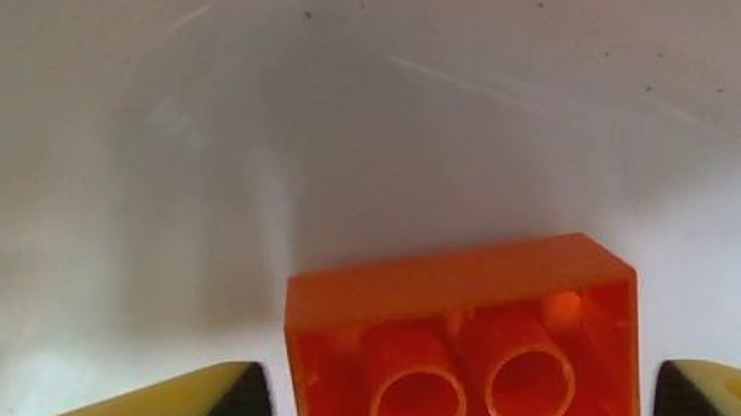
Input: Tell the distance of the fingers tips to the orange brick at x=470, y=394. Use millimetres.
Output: 2 millimetres.
